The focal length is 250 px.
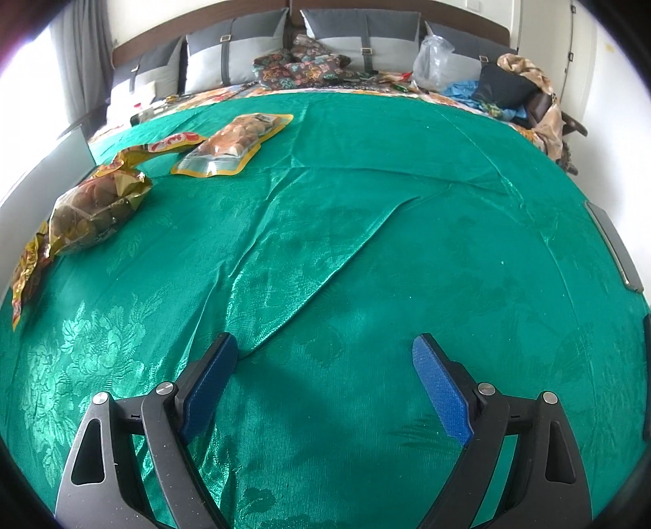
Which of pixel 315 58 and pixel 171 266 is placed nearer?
pixel 171 266

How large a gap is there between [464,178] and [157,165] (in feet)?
1.208

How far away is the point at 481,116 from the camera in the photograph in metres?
0.413

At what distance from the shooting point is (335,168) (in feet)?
0.722

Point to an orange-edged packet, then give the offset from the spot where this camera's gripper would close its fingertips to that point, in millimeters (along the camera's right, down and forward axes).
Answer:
(231,147), offset (-96, -163, 97)

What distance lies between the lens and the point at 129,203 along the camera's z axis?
0.177 m

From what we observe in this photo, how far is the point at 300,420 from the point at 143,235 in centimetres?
18.8

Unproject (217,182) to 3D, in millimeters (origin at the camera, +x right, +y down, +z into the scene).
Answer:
(-100, -82, 213)

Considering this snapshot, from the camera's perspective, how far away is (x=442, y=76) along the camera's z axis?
0.803 metres

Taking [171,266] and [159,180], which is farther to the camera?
[159,180]

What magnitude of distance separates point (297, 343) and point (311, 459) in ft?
0.188

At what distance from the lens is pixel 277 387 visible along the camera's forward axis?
0.106m

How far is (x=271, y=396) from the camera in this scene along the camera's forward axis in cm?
10.4

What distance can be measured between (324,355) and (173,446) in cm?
8.3

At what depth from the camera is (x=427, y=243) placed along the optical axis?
0.527 ft

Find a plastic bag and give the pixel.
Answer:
(433, 61)

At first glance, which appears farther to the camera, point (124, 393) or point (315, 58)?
point (315, 58)

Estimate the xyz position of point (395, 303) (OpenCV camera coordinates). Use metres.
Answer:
(0.040, 0.019, 0.133)

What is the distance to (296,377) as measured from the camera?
11.0 centimetres
